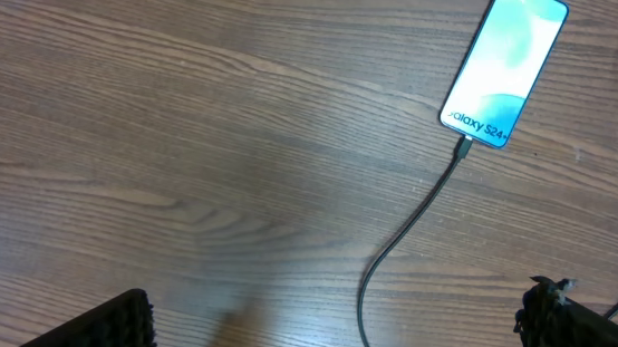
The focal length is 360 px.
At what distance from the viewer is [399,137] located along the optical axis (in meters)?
0.374

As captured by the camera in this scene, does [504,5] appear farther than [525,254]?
No

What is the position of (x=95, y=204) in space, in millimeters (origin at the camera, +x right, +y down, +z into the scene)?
(-223, 33, 387)

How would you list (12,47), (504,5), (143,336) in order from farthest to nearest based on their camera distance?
(12,47)
(504,5)
(143,336)

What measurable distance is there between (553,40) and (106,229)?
1.640 feet

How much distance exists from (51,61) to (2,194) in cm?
14.7

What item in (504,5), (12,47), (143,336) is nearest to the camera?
(143,336)

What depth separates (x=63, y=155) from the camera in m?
0.383

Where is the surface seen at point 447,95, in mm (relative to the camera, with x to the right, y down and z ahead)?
(144, -81, 369)

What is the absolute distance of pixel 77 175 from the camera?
385 millimetres

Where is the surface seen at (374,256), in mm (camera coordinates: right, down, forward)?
(70, 89, 385)

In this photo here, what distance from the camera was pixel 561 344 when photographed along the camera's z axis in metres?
0.077

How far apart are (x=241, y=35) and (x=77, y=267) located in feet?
0.981

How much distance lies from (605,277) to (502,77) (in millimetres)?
252

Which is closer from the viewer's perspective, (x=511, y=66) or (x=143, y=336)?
(x=143, y=336)

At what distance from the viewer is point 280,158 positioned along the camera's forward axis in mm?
378

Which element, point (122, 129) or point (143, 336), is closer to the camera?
point (143, 336)

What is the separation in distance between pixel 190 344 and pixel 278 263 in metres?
0.133

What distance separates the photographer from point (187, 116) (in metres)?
0.377

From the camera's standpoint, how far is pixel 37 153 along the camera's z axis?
0.384 m

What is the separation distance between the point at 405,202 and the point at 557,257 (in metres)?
0.181

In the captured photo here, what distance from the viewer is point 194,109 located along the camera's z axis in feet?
1.234

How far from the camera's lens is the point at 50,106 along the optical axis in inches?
14.93
